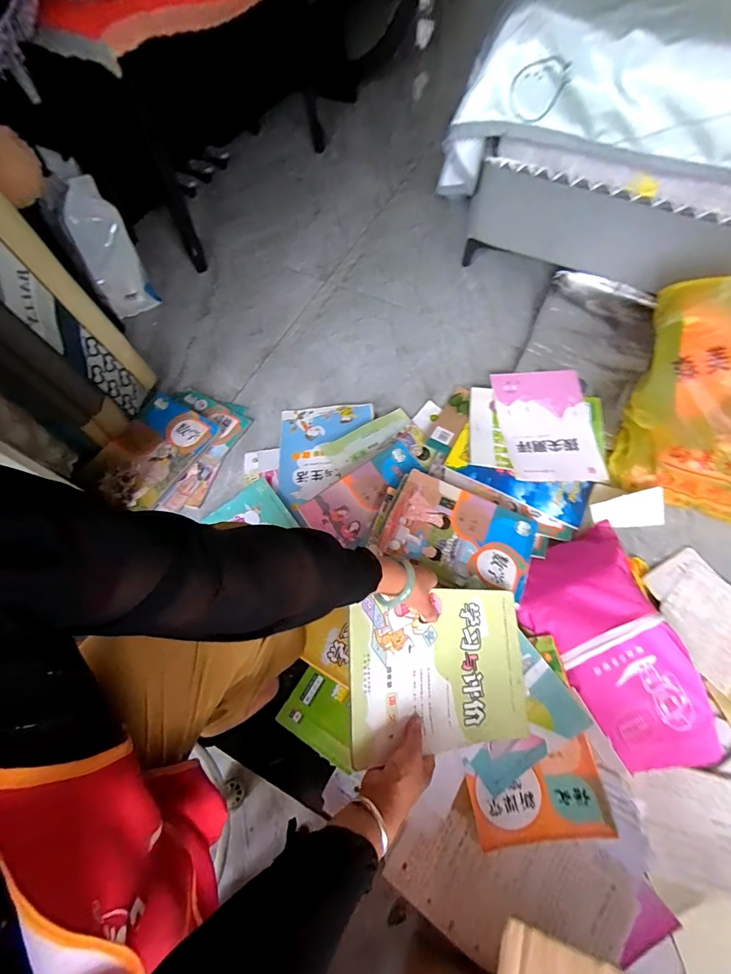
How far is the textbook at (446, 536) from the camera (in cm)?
72.8
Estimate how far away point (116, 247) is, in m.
0.919
